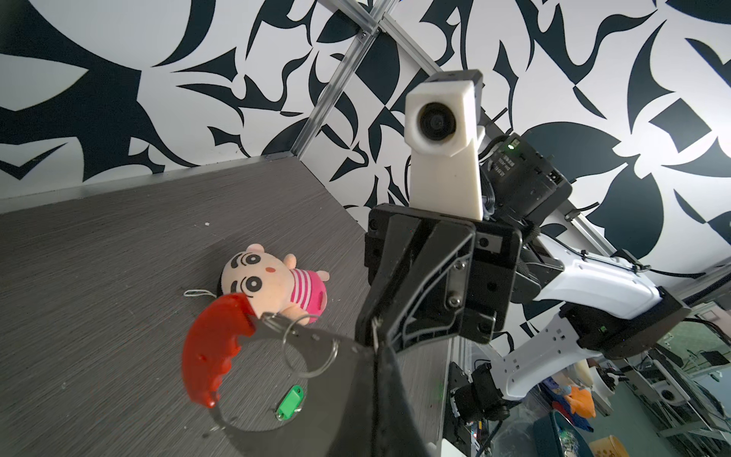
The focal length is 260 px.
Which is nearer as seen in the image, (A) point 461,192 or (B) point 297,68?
(A) point 461,192

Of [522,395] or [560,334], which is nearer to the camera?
[560,334]

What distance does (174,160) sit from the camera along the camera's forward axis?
1.689ft

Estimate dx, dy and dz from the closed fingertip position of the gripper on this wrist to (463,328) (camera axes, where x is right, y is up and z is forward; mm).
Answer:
(57, -15, 68)

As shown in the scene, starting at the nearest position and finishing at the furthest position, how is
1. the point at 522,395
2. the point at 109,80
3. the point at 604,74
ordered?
1. the point at 109,80
2. the point at 522,395
3. the point at 604,74

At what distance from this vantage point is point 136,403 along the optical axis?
289mm

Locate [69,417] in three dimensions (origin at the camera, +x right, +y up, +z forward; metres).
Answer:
(-0.304, -0.185, 0.256)

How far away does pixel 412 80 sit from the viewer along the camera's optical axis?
0.712 metres

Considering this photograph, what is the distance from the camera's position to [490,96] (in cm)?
66.4

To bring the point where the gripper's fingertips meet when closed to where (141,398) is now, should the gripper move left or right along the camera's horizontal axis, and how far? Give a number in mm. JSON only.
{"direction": "left", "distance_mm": 267}

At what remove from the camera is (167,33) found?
35.7cm

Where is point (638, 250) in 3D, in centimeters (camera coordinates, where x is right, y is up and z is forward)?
(67.4, -7.7, 65.4)

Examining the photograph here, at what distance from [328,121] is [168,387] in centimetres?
71.9

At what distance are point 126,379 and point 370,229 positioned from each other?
0.347 m

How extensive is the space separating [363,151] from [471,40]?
396 millimetres

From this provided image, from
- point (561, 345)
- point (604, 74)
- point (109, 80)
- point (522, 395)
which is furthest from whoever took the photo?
point (604, 74)

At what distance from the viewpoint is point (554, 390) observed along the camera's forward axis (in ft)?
2.791

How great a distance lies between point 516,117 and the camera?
658mm

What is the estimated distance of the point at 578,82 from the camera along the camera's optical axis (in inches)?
23.47

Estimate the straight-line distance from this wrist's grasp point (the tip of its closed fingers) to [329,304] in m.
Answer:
0.483

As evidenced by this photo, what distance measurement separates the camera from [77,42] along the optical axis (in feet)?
0.969

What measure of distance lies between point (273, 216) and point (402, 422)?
1.964 feet

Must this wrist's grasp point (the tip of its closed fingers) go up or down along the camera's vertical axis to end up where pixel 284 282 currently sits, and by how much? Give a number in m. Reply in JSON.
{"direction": "down", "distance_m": 0.045}

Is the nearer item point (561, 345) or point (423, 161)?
point (423, 161)

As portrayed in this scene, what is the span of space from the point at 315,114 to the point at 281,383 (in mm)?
694

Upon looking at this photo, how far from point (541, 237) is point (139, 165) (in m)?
0.650

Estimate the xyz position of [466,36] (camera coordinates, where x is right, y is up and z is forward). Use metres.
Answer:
(0.229, 0.428, 0.643)
